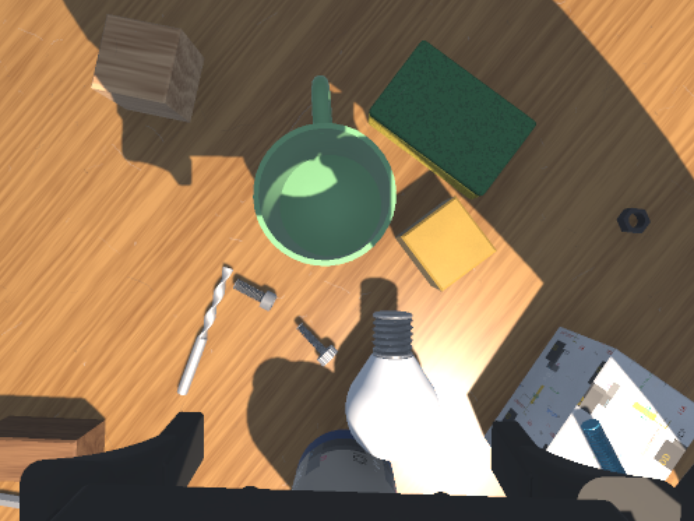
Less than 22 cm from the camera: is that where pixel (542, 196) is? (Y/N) N
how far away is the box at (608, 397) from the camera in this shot 25.5 cm
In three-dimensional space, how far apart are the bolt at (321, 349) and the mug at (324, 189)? 11.0 cm
